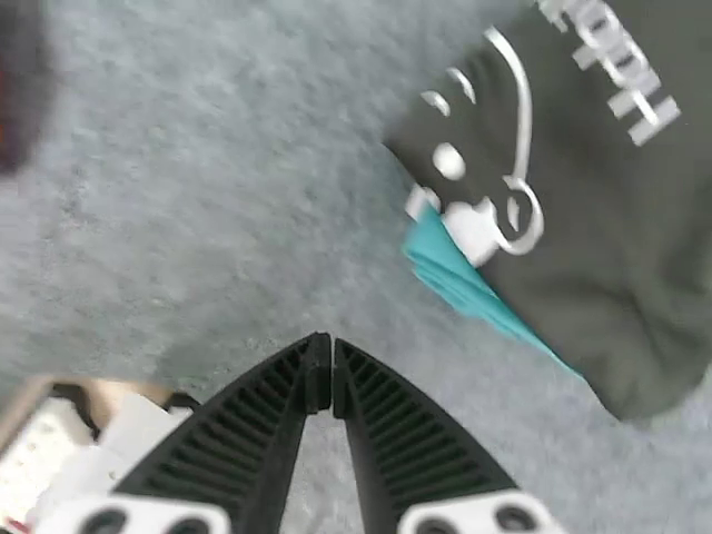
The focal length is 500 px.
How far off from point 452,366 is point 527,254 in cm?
9.6

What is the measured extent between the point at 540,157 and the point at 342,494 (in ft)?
0.680

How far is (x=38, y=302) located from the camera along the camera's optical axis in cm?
22.9

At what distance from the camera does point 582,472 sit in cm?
30.6

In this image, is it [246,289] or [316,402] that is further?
[246,289]

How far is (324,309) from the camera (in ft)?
0.828

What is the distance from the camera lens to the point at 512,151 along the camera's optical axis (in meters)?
0.197

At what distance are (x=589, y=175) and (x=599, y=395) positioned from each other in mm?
93

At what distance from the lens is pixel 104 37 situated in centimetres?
20.6

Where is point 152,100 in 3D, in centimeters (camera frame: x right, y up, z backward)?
(-9.1, 7.1, -21.5)

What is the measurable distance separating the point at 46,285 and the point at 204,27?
134mm

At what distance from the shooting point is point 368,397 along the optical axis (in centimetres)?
10.9

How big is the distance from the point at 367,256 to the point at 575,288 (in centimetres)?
9.6

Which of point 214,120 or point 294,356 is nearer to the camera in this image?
point 294,356

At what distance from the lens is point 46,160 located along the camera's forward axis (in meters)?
0.214

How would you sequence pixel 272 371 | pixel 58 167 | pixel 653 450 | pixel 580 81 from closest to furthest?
1. pixel 272 371
2. pixel 580 81
3. pixel 58 167
4. pixel 653 450

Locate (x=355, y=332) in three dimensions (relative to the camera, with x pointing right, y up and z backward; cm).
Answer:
(-0.6, -3.3, -25.8)

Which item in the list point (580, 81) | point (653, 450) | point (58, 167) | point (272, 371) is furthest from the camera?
point (653, 450)

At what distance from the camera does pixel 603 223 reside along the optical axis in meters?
0.204

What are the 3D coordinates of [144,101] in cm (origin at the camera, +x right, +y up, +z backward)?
(-9.5, 7.1, -21.5)

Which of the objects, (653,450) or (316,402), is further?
(653,450)

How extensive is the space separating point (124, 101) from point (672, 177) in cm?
22.6

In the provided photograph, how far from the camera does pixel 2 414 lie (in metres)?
0.240
